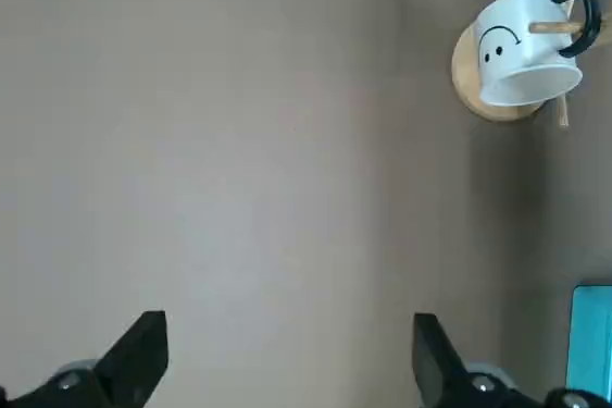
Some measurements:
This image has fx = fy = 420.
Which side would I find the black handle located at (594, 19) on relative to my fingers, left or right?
Right
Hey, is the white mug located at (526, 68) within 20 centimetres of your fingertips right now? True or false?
False
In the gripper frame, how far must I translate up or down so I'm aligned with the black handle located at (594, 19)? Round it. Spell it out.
Up sixteen centimetres
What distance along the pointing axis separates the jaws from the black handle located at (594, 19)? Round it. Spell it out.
Twenty-three centimetres
